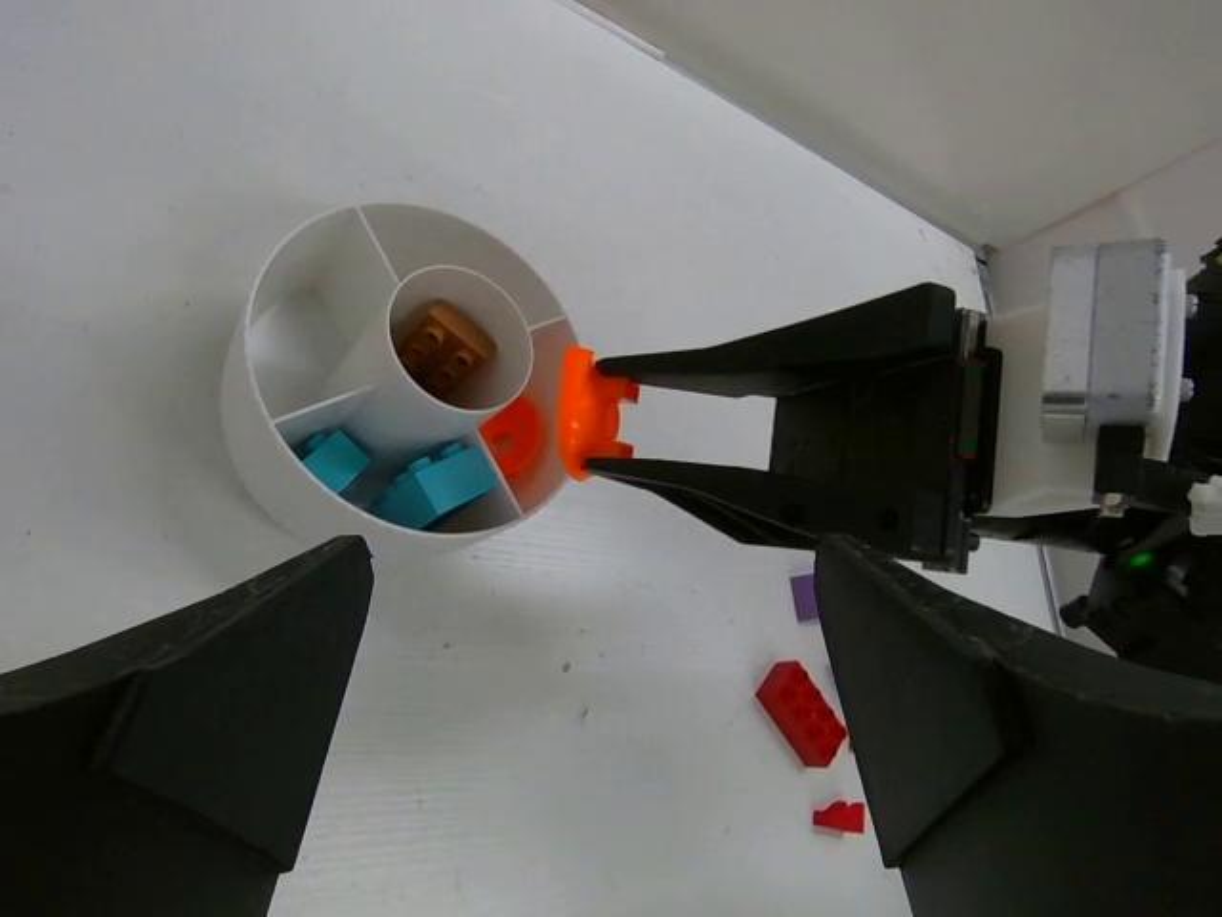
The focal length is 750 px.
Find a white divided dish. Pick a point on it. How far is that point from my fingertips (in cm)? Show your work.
Where the fingertips would meet: pixel (587, 550), depth ≈ 14.9 cm
White divided dish: pixel (312, 367), depth ≈ 35.5 cm
Ahead = object depth - fingertip depth = 35.5 - 14.9 = 20.6 cm
Right of the fingertips ≈ -13.9 cm
Down from the fingertips ≈ -6.5 cm
Distance = sqrt(ahead^2 + right^2 + down^2) = sqrt(20.6^2 + (-13.9)^2 + (-6.5)^2) = 25.7 cm
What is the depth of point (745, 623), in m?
0.495
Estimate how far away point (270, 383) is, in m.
0.343
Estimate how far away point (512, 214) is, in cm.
47.7
